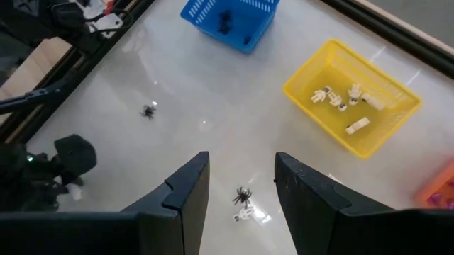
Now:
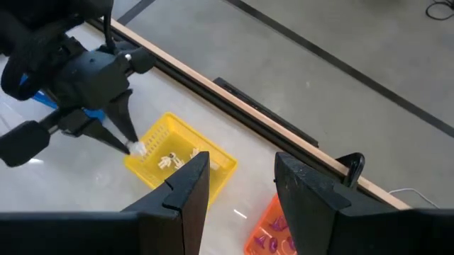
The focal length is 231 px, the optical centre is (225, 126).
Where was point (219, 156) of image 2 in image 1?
[392, 92]
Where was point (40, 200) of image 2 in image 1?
[200, 122]
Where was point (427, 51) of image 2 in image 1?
out of view
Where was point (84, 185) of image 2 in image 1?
[237, 113]
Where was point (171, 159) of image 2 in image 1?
[326, 93]
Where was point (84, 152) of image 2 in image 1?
[236, 82]
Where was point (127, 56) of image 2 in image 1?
out of view
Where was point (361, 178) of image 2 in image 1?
out of view
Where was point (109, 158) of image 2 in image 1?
[259, 89]
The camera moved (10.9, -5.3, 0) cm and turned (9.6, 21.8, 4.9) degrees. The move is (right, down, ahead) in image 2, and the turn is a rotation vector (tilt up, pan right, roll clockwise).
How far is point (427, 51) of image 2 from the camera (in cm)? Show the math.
Match in image 1: out of view, so can't triangulate
Depth ~ 174.3 cm
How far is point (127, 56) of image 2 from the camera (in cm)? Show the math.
Match in image 1: out of view, so can't triangulate
Depth ~ 27.5 cm
